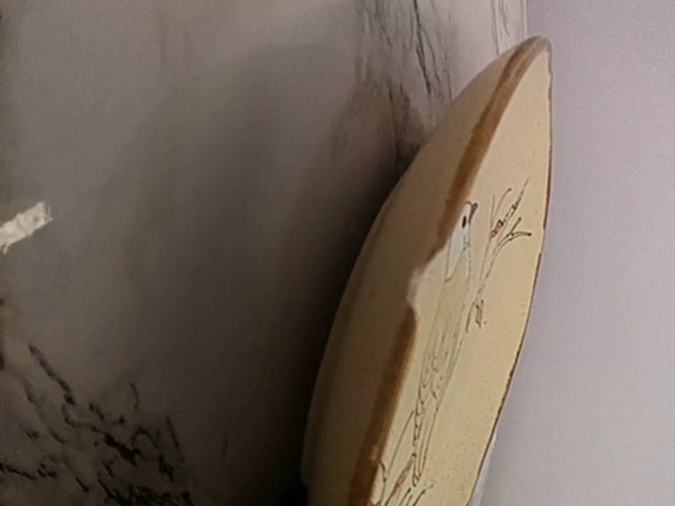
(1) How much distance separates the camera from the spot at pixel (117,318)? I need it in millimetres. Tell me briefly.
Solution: In camera coordinates, the spot at pixel (117,318) has a depth of 54 mm.
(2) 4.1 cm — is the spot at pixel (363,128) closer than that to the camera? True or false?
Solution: False.
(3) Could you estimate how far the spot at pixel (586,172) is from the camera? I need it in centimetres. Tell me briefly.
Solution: The spot at pixel (586,172) appears at a camera distance of 32.8 cm.
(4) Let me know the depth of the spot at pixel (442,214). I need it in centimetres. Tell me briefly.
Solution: In this image, the depth of the spot at pixel (442,214) is roughly 6.8 cm.
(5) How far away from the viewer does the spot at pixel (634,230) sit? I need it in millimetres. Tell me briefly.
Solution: The distance between the lens and the spot at pixel (634,230) is 329 mm.
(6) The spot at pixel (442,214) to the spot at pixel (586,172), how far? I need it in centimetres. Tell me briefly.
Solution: Straight-line distance, the spot at pixel (442,214) to the spot at pixel (586,172): 32.1 cm.
